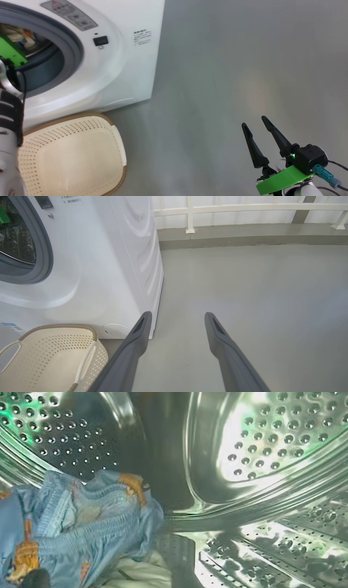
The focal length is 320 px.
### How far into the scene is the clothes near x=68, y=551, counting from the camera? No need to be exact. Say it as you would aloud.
ten inches

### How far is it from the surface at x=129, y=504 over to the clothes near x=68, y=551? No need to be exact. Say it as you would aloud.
three inches

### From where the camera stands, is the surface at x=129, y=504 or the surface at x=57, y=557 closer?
the surface at x=57, y=557

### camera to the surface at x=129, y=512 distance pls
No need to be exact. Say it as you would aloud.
eleven inches

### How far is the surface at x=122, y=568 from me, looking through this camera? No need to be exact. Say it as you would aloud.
eleven inches

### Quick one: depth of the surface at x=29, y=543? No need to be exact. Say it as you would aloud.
ten inches

